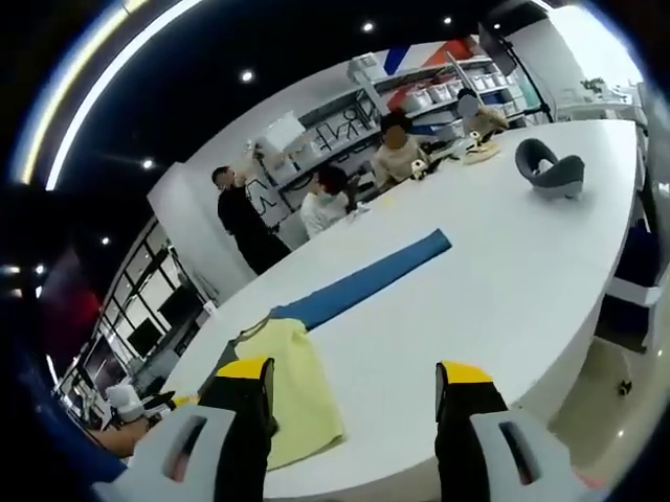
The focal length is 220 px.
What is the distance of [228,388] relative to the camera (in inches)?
2.91

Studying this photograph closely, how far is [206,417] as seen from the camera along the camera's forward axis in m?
0.053

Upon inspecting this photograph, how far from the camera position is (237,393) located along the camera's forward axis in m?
0.071
